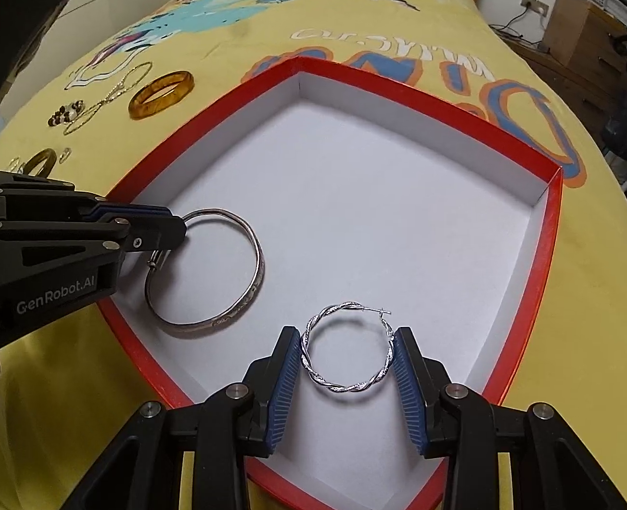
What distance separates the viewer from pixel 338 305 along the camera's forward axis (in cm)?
13.3

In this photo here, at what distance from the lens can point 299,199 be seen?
0.168 metres

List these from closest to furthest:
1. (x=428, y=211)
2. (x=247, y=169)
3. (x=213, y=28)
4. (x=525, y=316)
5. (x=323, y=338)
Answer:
(x=525, y=316), (x=323, y=338), (x=428, y=211), (x=247, y=169), (x=213, y=28)

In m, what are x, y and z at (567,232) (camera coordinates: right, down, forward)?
(0.170, -0.016, 0.146)

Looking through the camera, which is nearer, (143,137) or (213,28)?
(143,137)

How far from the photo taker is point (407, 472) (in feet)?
0.300

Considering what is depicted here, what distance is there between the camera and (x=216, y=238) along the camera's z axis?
156 mm

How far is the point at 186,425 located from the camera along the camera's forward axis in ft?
0.219

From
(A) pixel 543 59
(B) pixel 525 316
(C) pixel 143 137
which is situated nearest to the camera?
(B) pixel 525 316

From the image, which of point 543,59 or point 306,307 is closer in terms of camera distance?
point 306,307

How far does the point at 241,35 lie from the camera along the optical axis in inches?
13.88

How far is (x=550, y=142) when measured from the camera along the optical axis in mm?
206

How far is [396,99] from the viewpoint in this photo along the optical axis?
0.175 meters

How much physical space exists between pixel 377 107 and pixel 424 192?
73 millimetres

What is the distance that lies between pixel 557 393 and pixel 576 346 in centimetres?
3.2

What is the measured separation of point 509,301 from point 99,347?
8.19 inches

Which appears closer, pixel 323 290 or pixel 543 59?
pixel 323 290

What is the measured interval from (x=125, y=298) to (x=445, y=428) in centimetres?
16.0

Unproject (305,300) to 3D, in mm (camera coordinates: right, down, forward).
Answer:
(-4, 21, 136)

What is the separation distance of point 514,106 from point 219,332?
34.0cm

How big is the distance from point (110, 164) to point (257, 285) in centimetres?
17.4

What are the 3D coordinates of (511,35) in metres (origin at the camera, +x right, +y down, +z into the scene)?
(0.983, -1.166, 0.963)

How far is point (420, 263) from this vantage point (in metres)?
0.142
